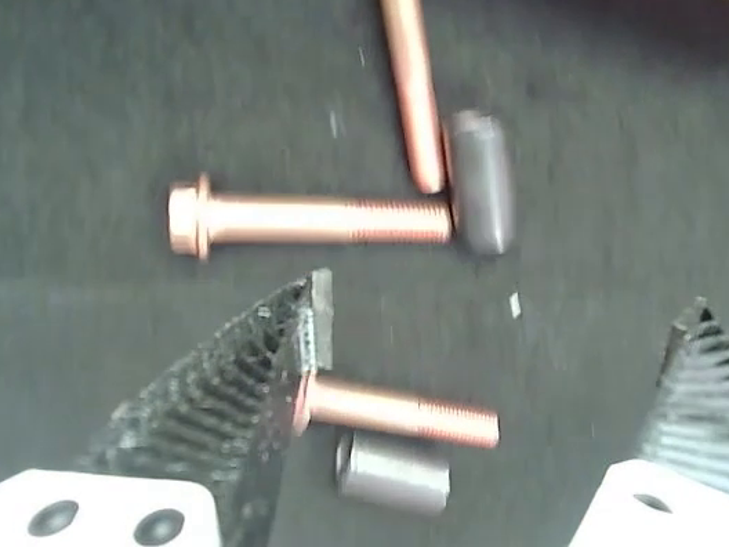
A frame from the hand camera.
Input: What's the dark sleeve's width? Roughly is fine.
Output: 14 mm.
Input: The dark sleeve — depth? Roughly is fine.
Output: 149 mm.
Input: What is the real-world size of the dark sleeve at its longest? Roughly is fine.
Output: 35 mm.
